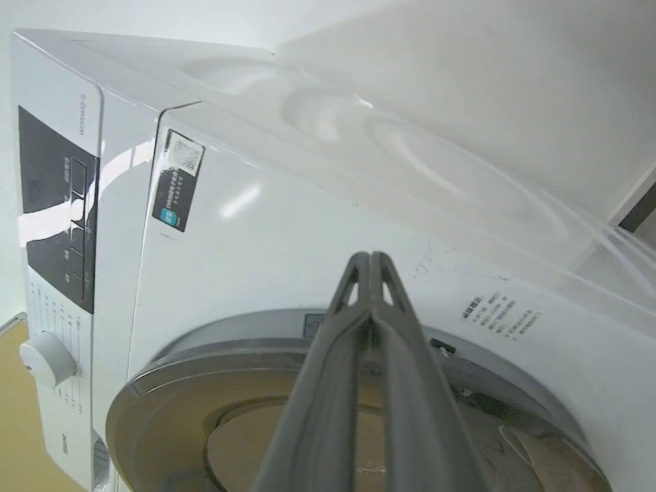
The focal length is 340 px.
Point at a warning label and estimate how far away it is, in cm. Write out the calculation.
Location: (495, 311)
Endpoints: (470, 302), (531, 326)
Size in the image = √((531 - 470)² + (326 - 302)²) = 66 px
Real size ≈ 4.7 cm
Depth = focal length × real size / size in the image = 340 × 4.7 / 66 = 24.2 cm
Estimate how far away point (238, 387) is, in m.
0.250
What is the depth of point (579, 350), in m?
0.239
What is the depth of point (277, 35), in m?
0.646
